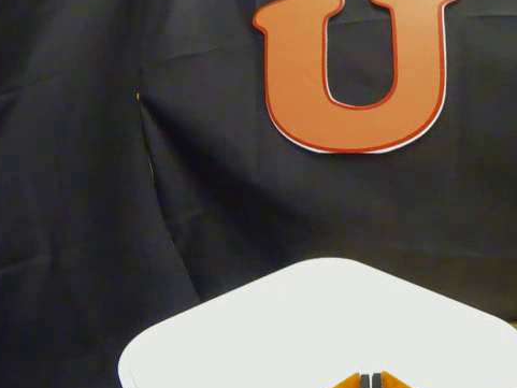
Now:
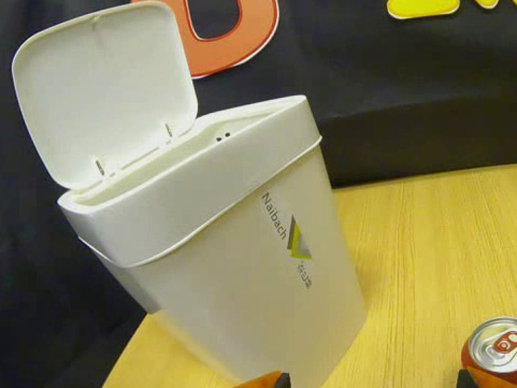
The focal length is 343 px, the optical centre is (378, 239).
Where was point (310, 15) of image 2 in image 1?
[479, 112]
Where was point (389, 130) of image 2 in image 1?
out of view
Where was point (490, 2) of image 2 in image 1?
out of view
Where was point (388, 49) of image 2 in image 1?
out of view
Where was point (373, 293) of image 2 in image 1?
out of view
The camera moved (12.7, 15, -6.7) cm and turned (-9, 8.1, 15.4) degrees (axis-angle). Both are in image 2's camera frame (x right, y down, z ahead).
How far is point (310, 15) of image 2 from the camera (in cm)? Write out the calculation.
In image 1: (479, 112)
Lens distortion: too large to triangulate
Depth by eye ≈ 42.0 cm
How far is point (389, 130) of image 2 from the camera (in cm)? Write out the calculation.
In image 1: out of view, so can't triangulate
Depth by eye ≈ 55.5 cm
